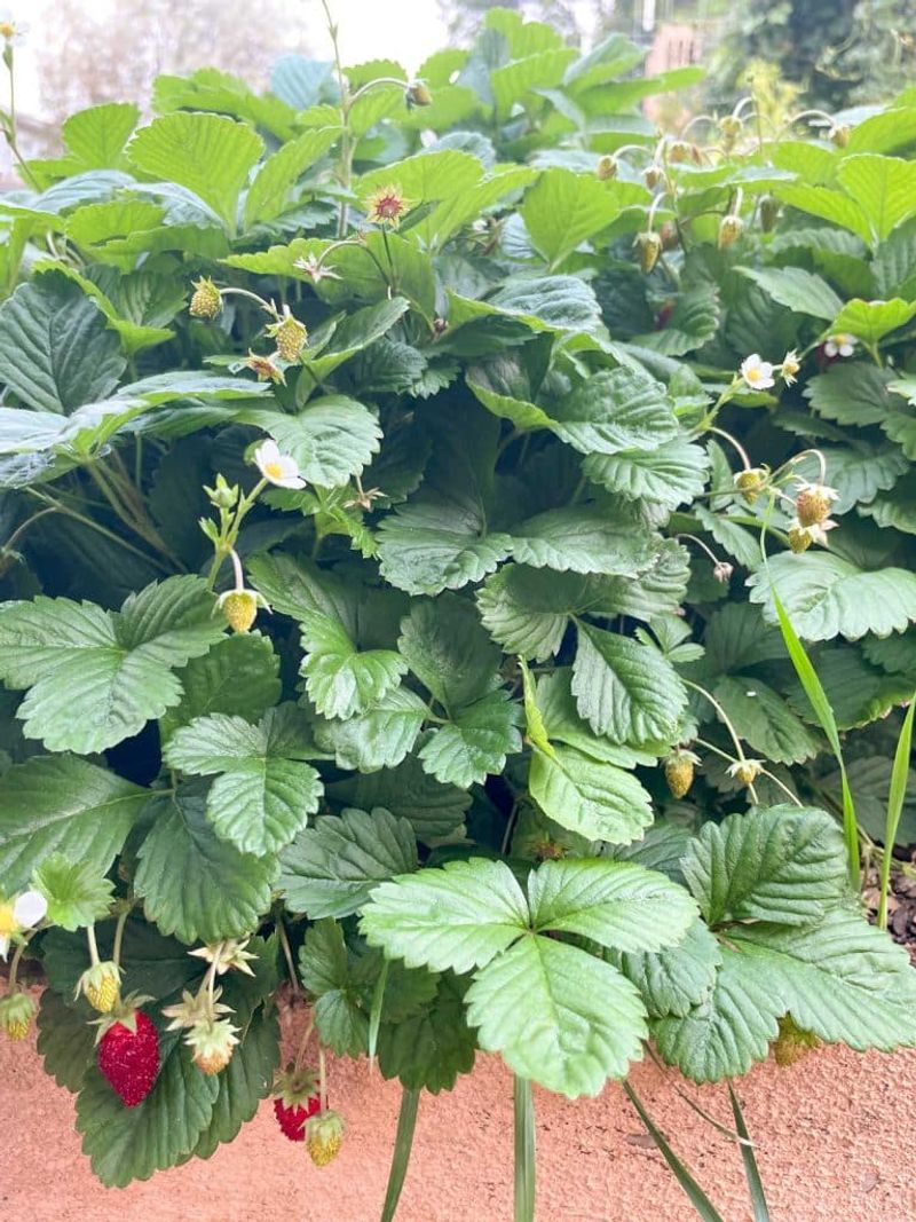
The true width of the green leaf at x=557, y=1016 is 38 mm.
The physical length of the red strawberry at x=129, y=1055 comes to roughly 23 mm.
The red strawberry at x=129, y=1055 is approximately 14 mm in width.
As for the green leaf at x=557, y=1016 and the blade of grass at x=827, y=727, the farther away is the blade of grass.
